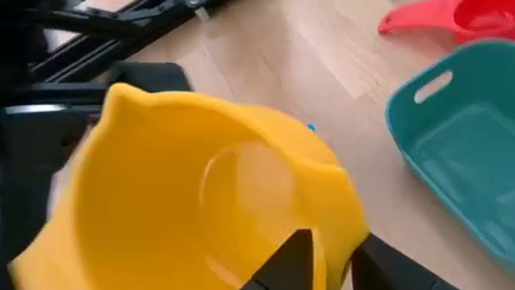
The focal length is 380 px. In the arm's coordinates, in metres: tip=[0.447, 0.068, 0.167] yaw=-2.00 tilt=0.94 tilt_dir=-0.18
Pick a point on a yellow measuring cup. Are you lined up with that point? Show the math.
Yellow measuring cup: pixel (208, 173)
Where the gripper would land, going straight down: (335, 251)
Offset right in the picture ≈ -0.045 m
Offset up in the picture ≈ 0.033 m
Picture right, in the arm's axes = (cos(yaw), sin(yaw)) = (cos(-2.00), sin(-2.00)) = (-0.416, -0.909)
Picture up, in the arm's axes = (-sin(yaw), cos(yaw)) = (0.909, -0.416)
Move = offset right × picture right + offset up × picture up = -0.045 × (-0.416, -0.909) + 0.033 × (0.909, -0.416) = (0.049, 0.027) m
New position = tip + move = (0.447, 0.068) + (0.049, 0.027) = (0.496, 0.095) m
Length of the move = √(0.049² + 0.027²) = 0.056 m
Lined up (within 0.02 m)? 0.056 ≥ 0.02, so no
